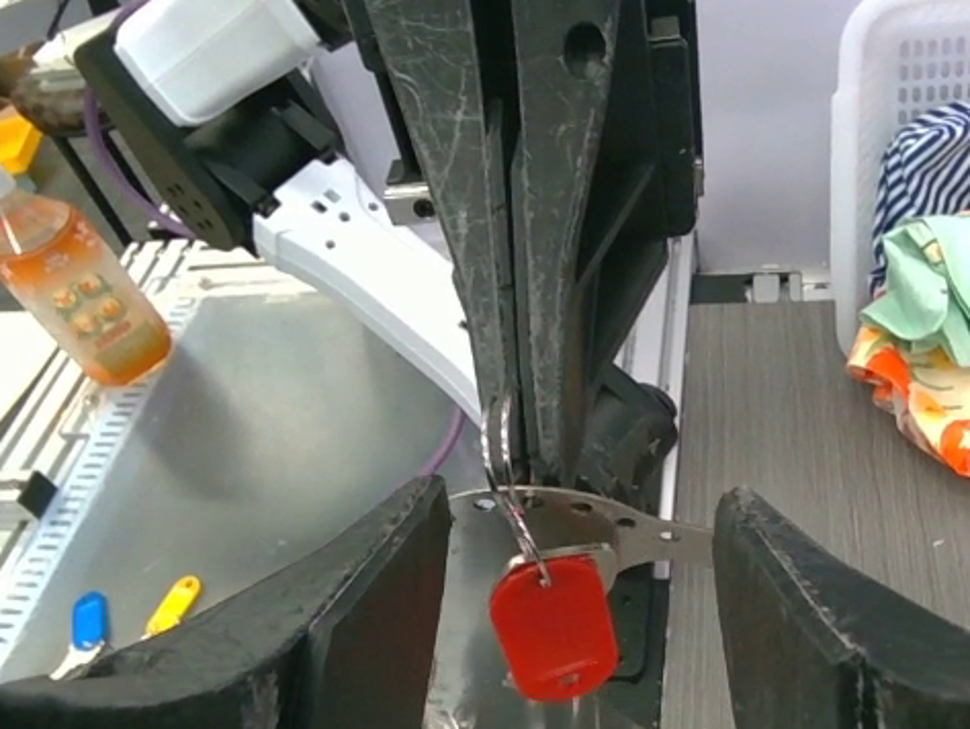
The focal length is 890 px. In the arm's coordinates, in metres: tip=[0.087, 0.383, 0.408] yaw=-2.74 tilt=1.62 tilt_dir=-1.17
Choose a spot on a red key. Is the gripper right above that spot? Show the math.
Red key: pixel (549, 617)
Going straight down, the gripper lands at: (588, 542)
Error right in the picture ~ -0.009 m
Error up in the picture ~ -0.010 m
Picture right, in the arm's axes = (cos(yaw), sin(yaw)) = (cos(-2.74), sin(-2.74)) = (-0.920, -0.391)
Picture up, in the arm's axes = (-sin(yaw), cos(yaw)) = (0.391, -0.920)
Move = error right * picture right + error up * picture up = -0.009 * (-0.920, -0.391) + (-0.010) * (0.391, -0.920) = (0.004, 0.013) m
Target = tip + move = (0.087, 0.383) + (0.004, 0.013) = (0.091, 0.396) m
Length of the move = sqrt(0.004**2 + 0.013**2) = 0.014 m
Lined up (within 0.02 m)? 0.014 < 0.02, so yes
